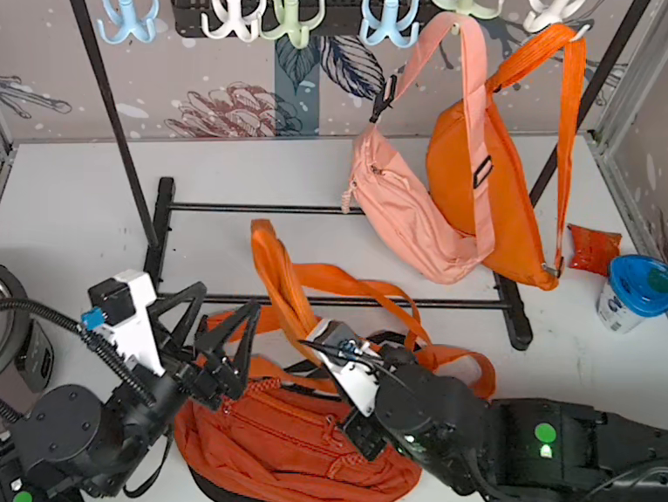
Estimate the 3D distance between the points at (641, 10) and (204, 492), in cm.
77.1
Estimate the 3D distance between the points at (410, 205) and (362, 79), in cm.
32.8
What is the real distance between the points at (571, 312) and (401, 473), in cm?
40.2
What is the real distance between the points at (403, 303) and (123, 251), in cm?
46.8
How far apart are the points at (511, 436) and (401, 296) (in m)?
0.46
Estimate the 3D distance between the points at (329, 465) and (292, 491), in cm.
5.6
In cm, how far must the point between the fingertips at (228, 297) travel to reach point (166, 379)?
10.5
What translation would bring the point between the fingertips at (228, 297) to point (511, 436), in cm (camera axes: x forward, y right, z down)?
-12.1, 23.6, 9.3
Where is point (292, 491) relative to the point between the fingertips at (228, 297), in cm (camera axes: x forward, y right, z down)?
13.4, 6.8, 25.7
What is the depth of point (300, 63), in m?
1.16
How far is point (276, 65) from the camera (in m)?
1.16
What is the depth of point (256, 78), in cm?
118.1
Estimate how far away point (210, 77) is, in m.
1.18
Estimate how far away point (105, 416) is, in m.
0.49
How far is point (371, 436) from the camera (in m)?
0.61
